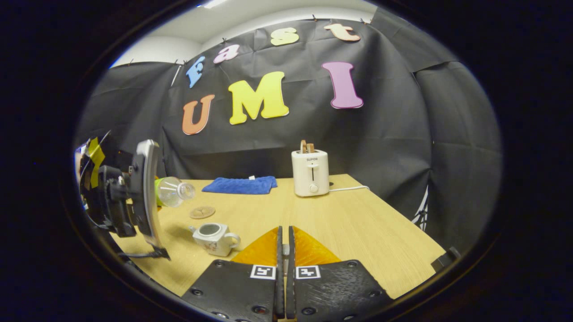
Taking depth into account, the surface at (356, 87) and the surface at (383, 81) are 18.6 centimetres apart.
Of the surface at (213, 113) and the surface at (310, 206), the more distant from the viewpoint is the surface at (213, 113).
Relative to the camera, the surface at (313, 69) sits at a depth of 58.8 centimetres.
From the lens, the surface at (356, 87) is about 52.3 centimetres away.
The surface at (200, 236) lies at roughly 17.7 centimetres from the camera.
The depth of the surface at (383, 81) is 48.3 centimetres.
The depth of the surface at (306, 114) is 64.0 centimetres.
